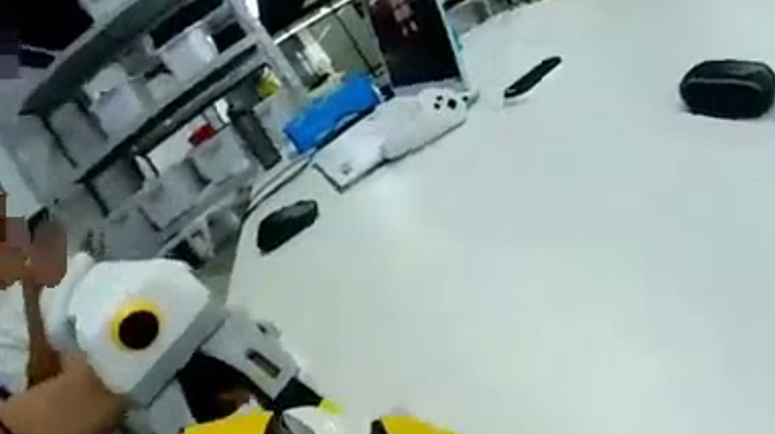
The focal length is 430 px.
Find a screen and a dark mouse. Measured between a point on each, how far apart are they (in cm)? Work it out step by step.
Screen: at (408, 17), depth: about 66.3 cm
Dark mouse: at (287, 224), depth: about 55.9 cm
Difference across the image: about 39.4 cm
Depth difference = 66.3 - 55.9 = 10.4 cm
Total distance = sqrt(difference across the image^2 + depth difference^2) = sqrt(39.4^2 + 10.4^2) = 40.7 cm
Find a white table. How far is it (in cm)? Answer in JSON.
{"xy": [611, 291], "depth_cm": 18.2}
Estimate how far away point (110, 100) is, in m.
2.041
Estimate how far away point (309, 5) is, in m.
5.893
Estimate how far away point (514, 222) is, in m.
0.290
